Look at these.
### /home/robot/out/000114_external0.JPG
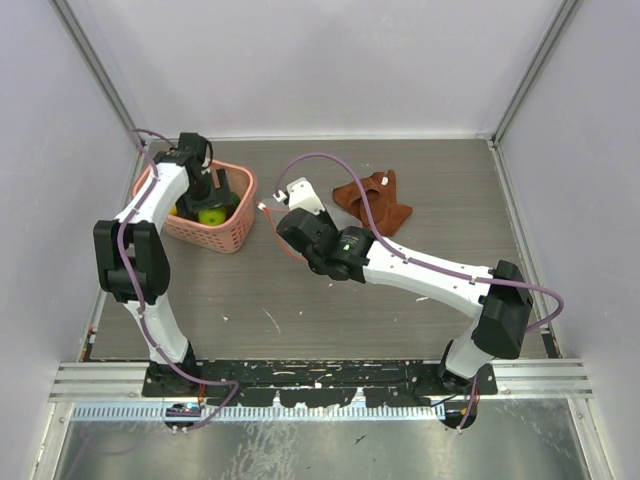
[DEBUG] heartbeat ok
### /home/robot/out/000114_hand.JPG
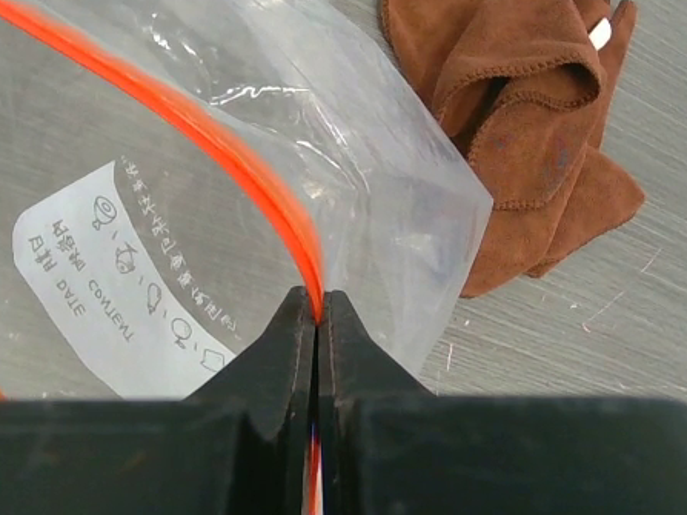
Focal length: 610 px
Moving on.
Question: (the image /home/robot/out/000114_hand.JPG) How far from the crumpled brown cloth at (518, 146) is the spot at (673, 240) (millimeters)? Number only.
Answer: 189

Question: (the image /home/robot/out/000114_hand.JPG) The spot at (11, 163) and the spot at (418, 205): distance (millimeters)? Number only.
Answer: 222

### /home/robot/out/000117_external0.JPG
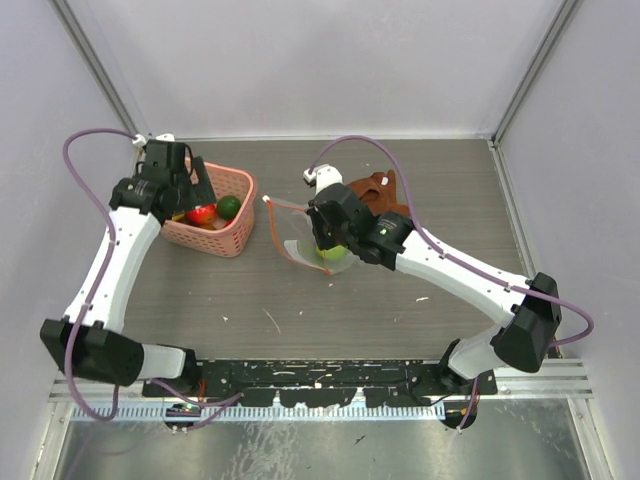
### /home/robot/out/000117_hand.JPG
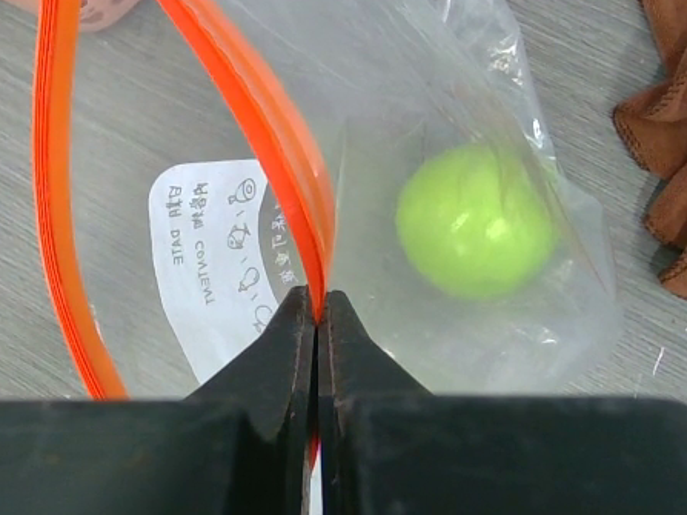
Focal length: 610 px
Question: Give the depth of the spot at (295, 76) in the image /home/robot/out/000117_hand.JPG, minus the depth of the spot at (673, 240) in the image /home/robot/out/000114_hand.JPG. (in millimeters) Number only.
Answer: -110

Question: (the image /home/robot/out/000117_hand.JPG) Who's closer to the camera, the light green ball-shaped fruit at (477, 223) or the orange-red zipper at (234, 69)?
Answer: orange-red zipper

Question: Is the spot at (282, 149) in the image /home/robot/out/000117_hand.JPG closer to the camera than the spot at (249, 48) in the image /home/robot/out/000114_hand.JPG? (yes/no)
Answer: yes

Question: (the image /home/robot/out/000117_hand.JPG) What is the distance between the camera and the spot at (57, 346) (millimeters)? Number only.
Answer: 372

